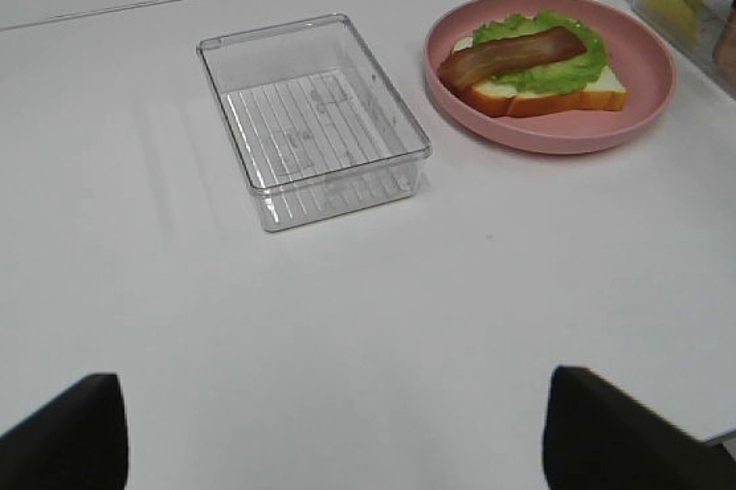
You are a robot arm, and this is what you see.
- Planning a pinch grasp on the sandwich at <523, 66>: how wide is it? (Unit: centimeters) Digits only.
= 14.3
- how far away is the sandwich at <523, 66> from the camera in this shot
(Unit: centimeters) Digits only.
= 55.0
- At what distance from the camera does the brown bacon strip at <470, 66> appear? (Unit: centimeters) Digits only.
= 55.1
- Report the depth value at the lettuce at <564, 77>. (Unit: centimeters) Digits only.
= 54.6
